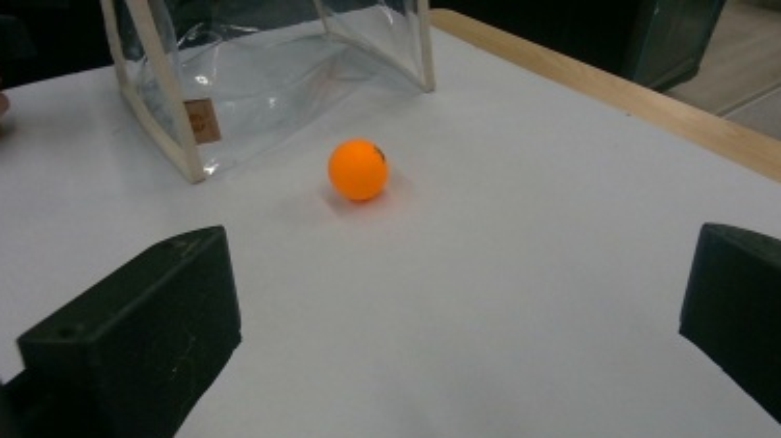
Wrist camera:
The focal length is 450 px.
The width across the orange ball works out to 0.038 metres.
